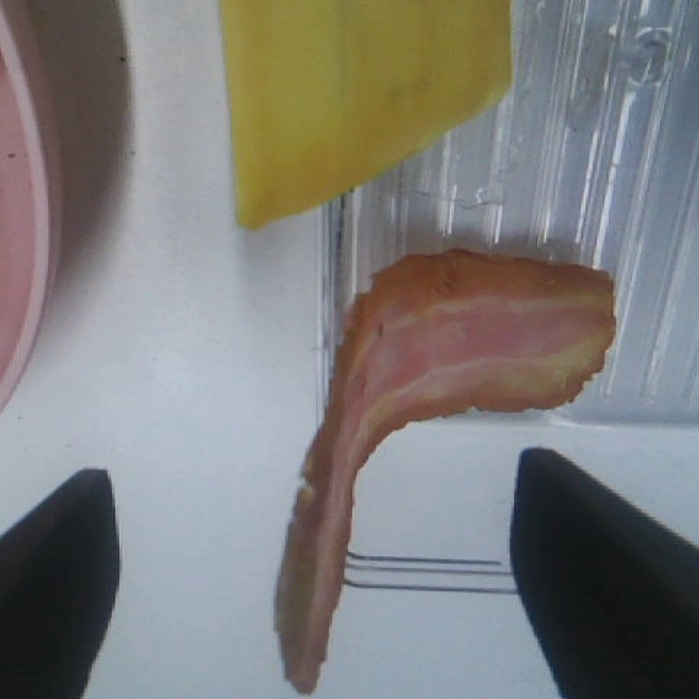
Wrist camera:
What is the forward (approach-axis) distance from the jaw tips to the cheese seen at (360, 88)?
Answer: Roughly 0.5 inches
